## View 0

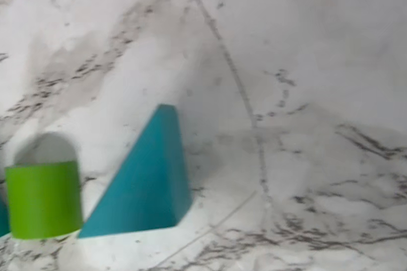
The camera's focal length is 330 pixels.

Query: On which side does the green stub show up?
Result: Left
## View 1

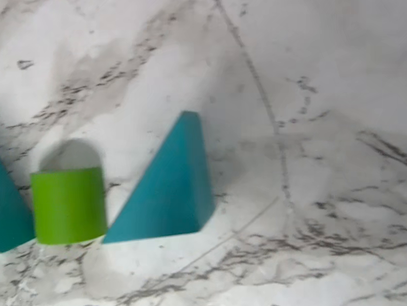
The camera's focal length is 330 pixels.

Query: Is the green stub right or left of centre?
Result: Left
